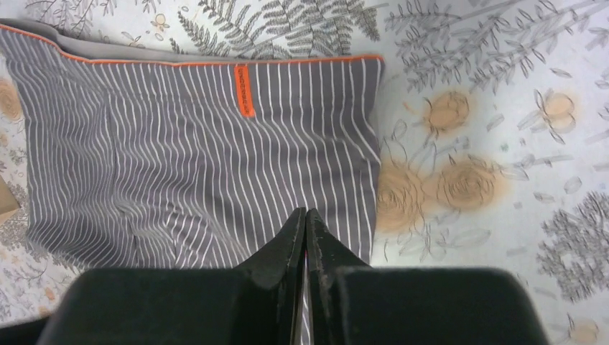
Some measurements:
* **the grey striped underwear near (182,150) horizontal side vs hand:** left
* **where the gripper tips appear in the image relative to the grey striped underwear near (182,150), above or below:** below
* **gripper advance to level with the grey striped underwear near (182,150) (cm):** 7.9
